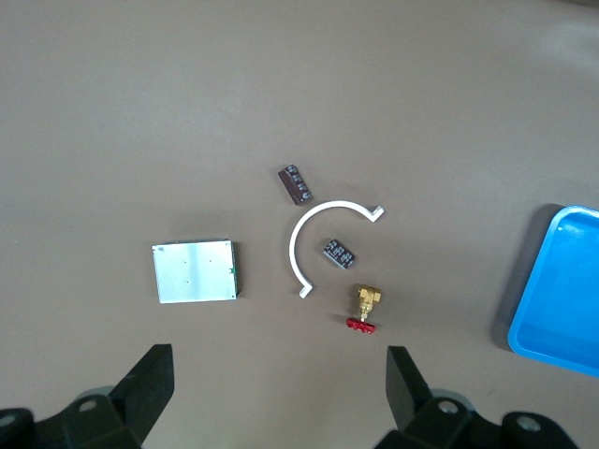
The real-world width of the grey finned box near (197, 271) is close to 13.1 cm.
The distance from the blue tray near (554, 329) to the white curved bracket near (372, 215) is 38.3 cm.
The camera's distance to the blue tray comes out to 62.7 cm.
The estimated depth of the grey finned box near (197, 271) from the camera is 59.1 cm.
